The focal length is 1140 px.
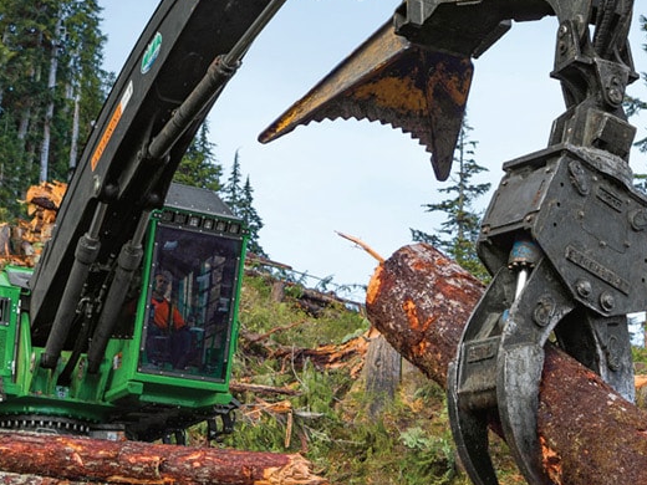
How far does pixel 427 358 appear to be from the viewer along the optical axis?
453 cm

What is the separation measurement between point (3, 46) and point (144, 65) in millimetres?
42280

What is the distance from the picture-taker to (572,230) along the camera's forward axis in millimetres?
3446

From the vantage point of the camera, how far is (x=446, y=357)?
14.6 feet

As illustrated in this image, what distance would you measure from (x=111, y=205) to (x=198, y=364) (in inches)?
53.4

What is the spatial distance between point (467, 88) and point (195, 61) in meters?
2.40

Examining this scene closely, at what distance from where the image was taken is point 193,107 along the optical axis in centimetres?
748

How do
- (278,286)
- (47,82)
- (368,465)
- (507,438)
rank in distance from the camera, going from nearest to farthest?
(507,438), (368,465), (278,286), (47,82)

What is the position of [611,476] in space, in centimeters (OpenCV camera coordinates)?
(87, 71, 334)

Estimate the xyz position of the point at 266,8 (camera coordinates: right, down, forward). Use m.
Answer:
(-0.30, -1.36, 6.95)

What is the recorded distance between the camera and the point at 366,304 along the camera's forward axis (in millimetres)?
5007

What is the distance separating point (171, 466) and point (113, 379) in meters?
1.60

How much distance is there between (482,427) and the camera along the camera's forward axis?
3.66m

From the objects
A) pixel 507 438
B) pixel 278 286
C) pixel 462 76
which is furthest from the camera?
pixel 278 286

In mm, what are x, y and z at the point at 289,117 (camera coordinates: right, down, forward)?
(-163, -675, 6405)

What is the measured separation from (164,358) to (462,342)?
18.1ft

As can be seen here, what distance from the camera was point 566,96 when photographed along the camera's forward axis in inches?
154

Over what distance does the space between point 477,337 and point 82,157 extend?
6.08 metres

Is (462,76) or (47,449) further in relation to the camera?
(47,449)

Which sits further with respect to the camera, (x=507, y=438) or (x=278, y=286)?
(x=278, y=286)

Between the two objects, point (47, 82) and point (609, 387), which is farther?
point (47, 82)

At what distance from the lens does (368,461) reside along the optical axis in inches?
422

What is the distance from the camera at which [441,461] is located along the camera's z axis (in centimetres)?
1023
